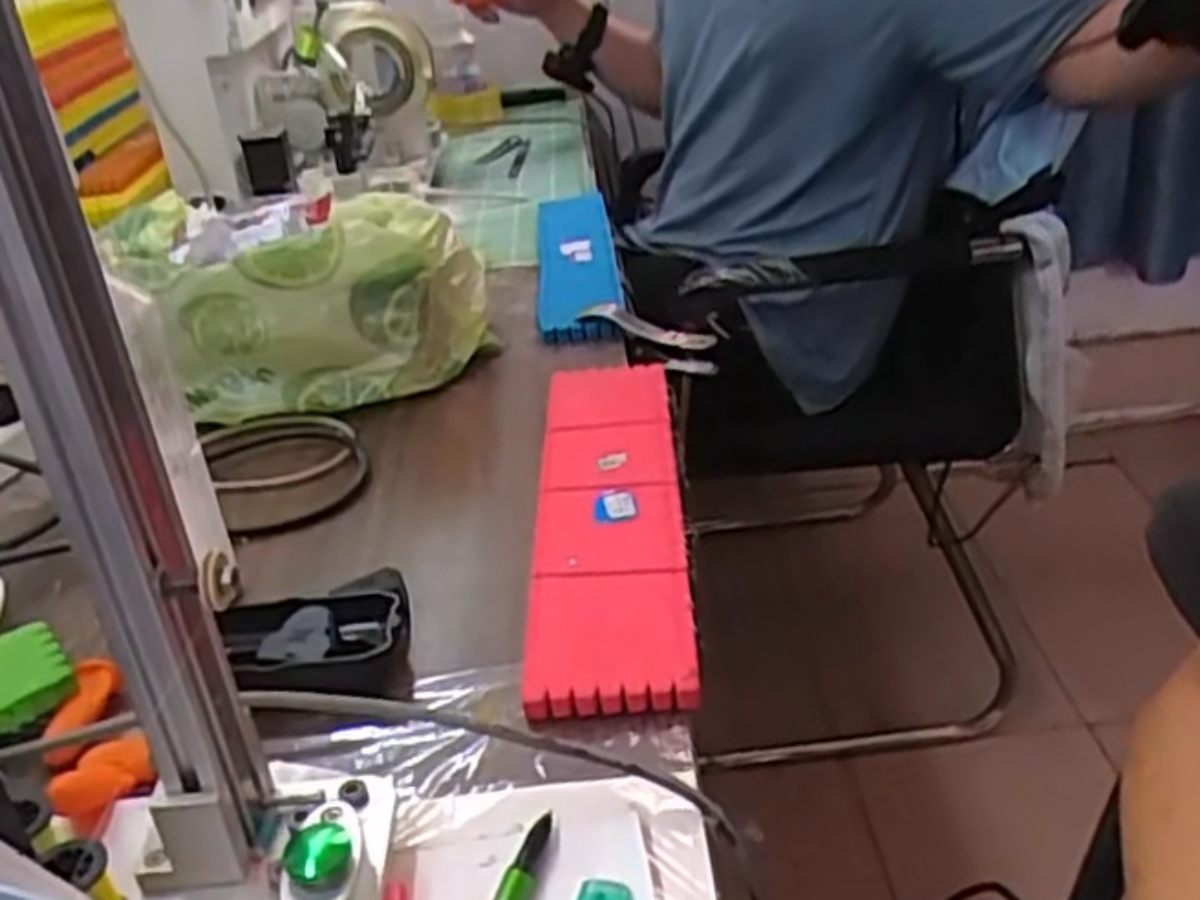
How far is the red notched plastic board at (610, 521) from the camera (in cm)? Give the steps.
Edges: (590, 368), (612, 716)
Real span ≈ 20.7 cm
Span in pixels = √((612 - 590)² + (716 - 368)²) = 349 px
Focal length ≈ 1130 px
Depth = focal length × real span / span in pixels = 1130 × 20.7 / 349 = 67.0 cm
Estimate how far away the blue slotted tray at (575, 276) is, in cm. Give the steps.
Edges: (570, 196), (583, 340)
Real span ≈ 12.9 cm
Span in pixels = √((583 - 570)² + (340 - 196)²) = 145 px
Depth = focal length × real span / span in pixels = 1130 × 12.9 / 145 = 100.5 cm
